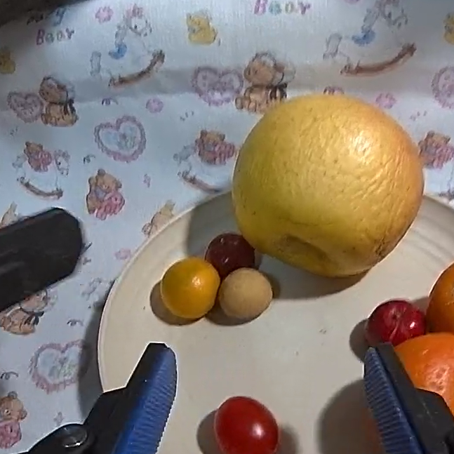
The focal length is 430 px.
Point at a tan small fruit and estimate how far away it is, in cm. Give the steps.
Position in the image: (245, 292)
Opposite edges: (222, 312), (267, 278)
Span in pixels = √((267 − 222)² + (312 − 278)²) = 56 px
Real span ≈ 2.6 cm
Depth = focal length × real span ÷ span in pixels = 430 × 2.6 ÷ 56 = 20.0 cm
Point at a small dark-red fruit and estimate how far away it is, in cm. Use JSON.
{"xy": [394, 321], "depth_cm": 17.2}
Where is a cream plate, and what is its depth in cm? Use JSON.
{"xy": [314, 351], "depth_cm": 18.8}
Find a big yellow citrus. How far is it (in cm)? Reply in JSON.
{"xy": [328, 182], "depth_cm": 16.8}
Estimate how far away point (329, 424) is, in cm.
16.1
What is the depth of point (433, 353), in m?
0.133
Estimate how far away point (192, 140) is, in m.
0.253
